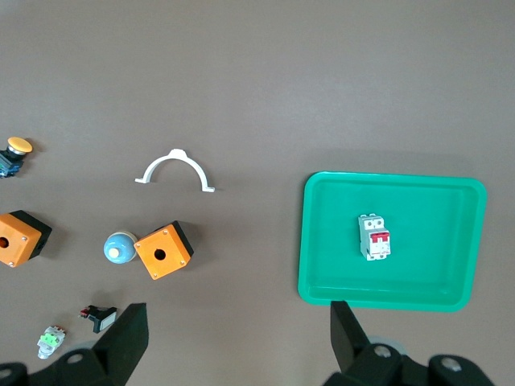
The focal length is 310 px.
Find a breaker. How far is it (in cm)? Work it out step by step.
Location: (374, 236)
Edges: (372, 213), (376, 259)
Span in pixels = √((376 − 372)² + (259 − 213)²) = 46 px
True span ≈ 8.5 cm
Distance = focal length × true span / span in pixels = 310 × 8.5 / 46 = 57.3 cm
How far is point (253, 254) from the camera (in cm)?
62.9
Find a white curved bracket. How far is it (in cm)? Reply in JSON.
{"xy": [178, 153], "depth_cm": 58.7}
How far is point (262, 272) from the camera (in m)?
0.635
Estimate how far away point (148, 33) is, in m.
0.564
